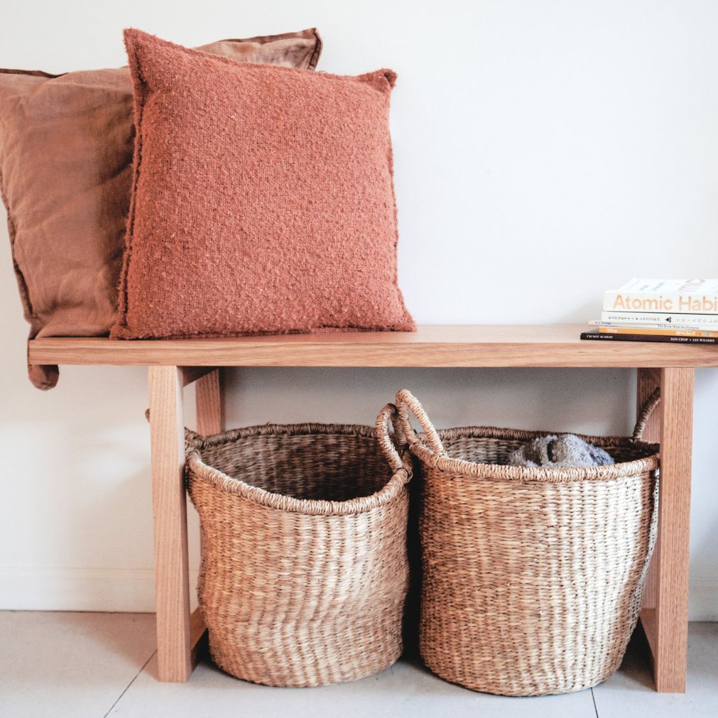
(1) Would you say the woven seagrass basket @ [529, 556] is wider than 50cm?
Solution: No
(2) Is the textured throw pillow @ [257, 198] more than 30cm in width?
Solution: Yes
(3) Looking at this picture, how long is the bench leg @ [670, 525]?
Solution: 39cm
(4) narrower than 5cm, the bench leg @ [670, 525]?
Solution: Yes
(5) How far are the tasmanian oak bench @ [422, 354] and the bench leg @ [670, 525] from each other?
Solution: 36cm
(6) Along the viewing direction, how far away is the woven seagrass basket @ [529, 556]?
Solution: 136cm
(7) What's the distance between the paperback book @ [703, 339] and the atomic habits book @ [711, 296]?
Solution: 5cm
